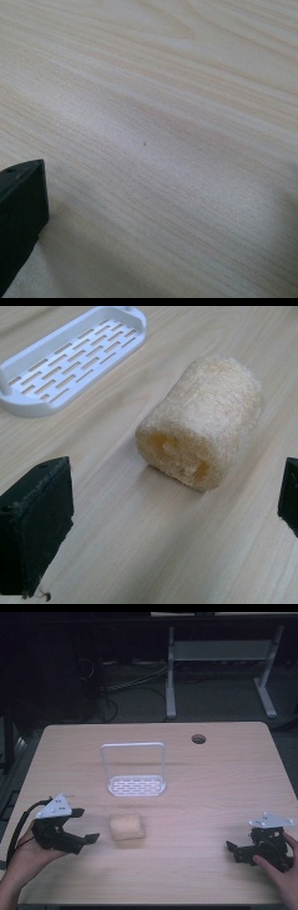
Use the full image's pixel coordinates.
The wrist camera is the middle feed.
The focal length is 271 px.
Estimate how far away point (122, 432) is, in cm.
21.6
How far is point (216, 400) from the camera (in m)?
0.16
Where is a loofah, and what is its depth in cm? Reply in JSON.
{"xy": [203, 424], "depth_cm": 14.5}
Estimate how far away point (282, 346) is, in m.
0.29
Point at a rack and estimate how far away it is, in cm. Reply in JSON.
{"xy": [70, 358], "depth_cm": 26.0}
